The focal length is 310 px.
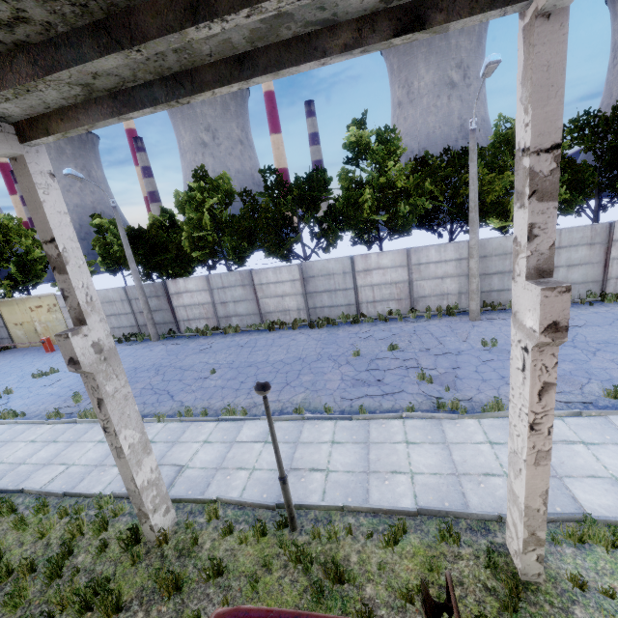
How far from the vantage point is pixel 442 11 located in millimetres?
3207

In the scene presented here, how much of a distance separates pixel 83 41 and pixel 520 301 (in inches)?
221

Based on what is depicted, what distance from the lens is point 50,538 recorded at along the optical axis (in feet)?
23.3

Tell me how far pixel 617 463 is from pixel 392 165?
54.3ft

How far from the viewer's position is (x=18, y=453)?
10.5 meters

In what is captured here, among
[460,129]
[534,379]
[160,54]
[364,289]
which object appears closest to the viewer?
[160,54]

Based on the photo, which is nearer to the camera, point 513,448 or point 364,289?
point 513,448

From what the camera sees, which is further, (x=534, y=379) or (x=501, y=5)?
(x=534, y=379)

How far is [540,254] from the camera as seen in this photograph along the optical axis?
3.71m

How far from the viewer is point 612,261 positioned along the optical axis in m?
15.0

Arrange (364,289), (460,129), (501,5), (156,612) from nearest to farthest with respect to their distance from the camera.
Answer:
(501,5) → (156,612) → (364,289) → (460,129)

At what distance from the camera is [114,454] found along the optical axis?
5.89 m

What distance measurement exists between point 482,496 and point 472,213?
38.3 feet

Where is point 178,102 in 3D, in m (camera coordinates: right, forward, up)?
(-1.71, 4.04, 2.69)

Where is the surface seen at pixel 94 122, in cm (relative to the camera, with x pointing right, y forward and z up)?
(-296, 425, 257)

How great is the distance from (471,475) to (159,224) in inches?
976

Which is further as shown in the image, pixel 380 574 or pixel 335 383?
pixel 335 383

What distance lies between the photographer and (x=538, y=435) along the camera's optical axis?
417cm

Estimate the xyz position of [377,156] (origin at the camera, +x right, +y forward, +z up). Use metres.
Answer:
(3.83, 17.41, 8.57)

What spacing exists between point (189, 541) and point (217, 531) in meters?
0.57

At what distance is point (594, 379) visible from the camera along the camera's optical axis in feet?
31.2

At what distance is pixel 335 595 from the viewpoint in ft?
16.9

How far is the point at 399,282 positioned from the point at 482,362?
6880 mm
